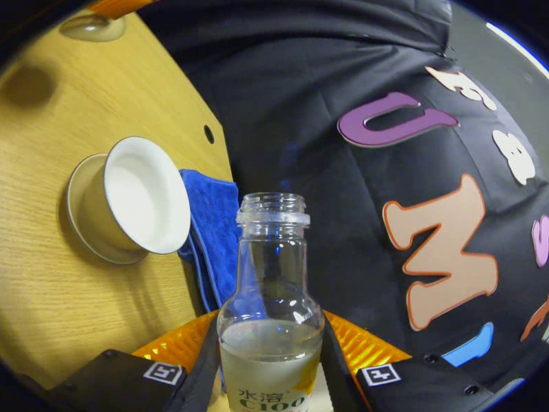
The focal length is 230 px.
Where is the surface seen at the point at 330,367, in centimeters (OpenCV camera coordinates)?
(2.7, 8.8, 7.6)

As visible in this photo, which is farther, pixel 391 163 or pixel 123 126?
pixel 391 163

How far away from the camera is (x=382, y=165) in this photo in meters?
0.488

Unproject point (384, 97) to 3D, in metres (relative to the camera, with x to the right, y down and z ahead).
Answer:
(0.370, -0.430, 0.590)

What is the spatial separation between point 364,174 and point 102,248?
53.3 centimetres

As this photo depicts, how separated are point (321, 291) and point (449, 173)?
0.484 m

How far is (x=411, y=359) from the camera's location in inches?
2.11

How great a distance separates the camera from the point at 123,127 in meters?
0.240

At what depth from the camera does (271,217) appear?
0.101 metres

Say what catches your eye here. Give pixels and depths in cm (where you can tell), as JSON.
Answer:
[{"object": "soft cloth", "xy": [214, 226], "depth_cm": 38.0}, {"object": "table", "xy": [21, 277]}, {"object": "glossy ceramic teacup", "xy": [131, 199]}, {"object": "bottle", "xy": [271, 312], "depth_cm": 9.3}]

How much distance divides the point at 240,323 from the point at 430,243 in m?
0.493

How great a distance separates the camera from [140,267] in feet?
0.667

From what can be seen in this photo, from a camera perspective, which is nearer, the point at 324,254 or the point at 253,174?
the point at 324,254

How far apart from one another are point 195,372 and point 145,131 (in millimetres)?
369

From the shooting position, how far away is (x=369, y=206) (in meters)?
0.481

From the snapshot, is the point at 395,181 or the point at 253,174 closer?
the point at 395,181

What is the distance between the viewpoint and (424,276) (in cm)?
39.0

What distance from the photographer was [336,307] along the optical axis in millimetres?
433
